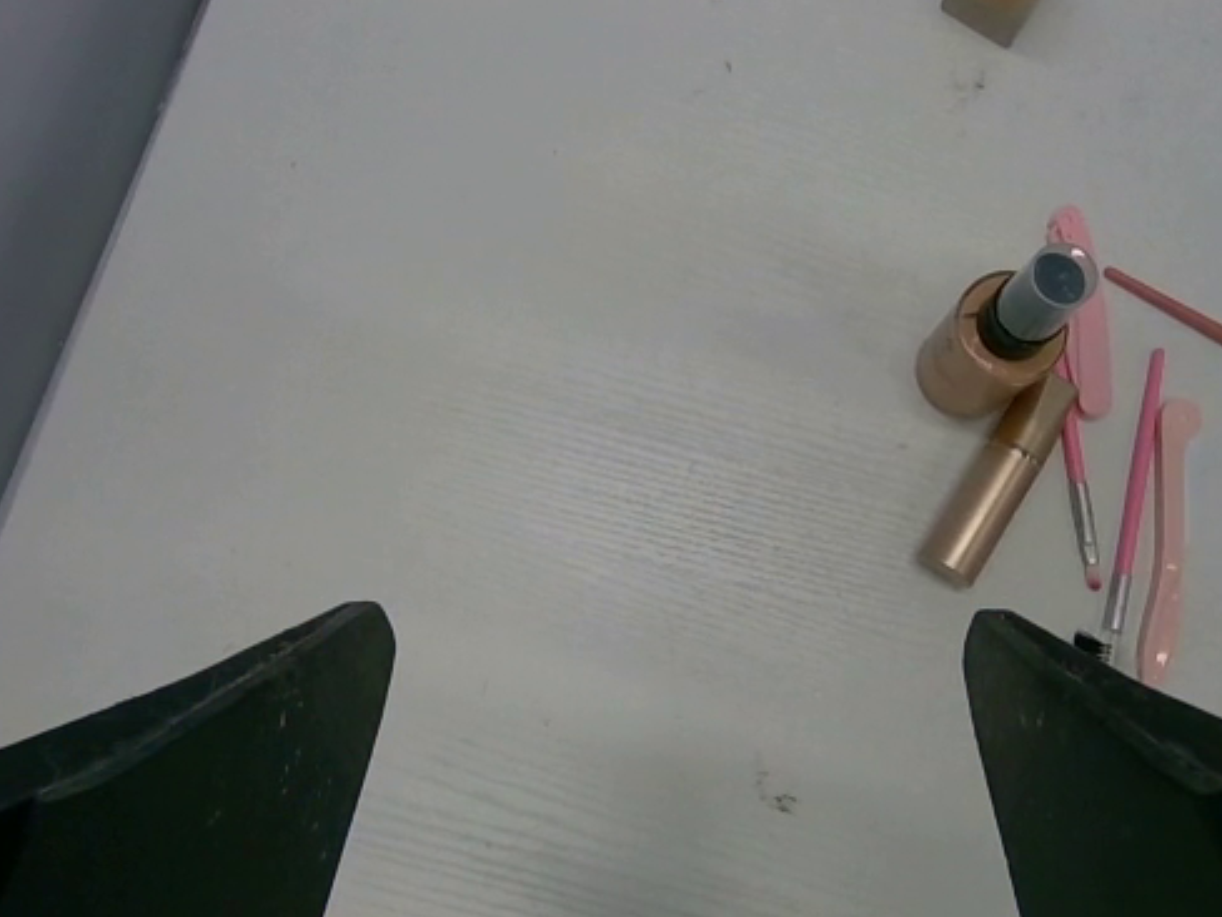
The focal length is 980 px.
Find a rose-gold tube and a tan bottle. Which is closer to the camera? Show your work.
Rose-gold tube: pixel (965, 534), depth ≈ 32.7 cm
Tan bottle: pixel (1000, 341), depth ≈ 28.9 cm
Compare the depths: 28.9 < 32.7
Closer: tan bottle
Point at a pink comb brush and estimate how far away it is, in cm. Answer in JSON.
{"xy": [1115, 612], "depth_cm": 34.0}
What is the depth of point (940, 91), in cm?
36.7
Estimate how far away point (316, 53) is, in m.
0.360
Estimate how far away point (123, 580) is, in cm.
33.1
